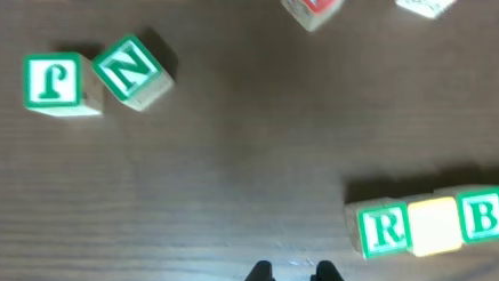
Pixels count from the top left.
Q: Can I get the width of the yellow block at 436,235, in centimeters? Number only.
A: 3.0
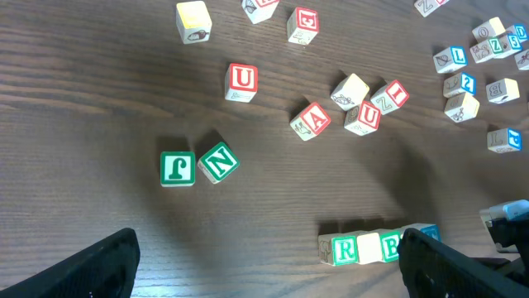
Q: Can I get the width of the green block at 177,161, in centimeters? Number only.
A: 3.0
